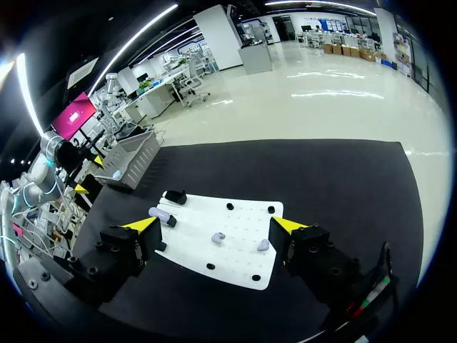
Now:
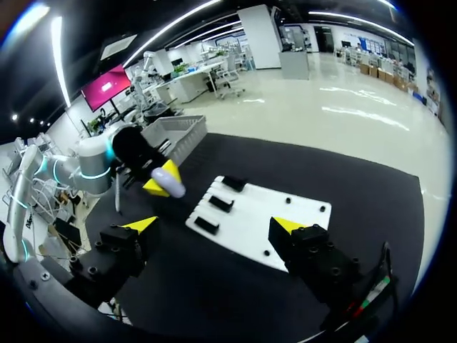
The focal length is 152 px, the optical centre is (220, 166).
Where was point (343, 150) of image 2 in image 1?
[317, 132]
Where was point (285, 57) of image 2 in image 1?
[246, 53]
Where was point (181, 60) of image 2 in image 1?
[146, 75]
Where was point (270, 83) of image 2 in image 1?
[235, 81]
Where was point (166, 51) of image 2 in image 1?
[131, 68]
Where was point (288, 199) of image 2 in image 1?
[230, 204]
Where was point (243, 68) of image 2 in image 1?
[207, 71]
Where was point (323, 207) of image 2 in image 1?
[272, 207]
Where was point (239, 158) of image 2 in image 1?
[185, 168]
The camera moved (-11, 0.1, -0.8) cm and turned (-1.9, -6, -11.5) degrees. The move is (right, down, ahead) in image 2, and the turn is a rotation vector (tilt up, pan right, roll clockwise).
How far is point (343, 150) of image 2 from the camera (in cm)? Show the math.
In image 1: (317, 132)
Lens distortion: too large to triangulate
Estimated depth: about 119.8 cm
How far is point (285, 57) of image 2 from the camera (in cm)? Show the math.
In image 1: (246, 53)
Lens distortion: too large to triangulate
Estimated depth: about 273.0 cm
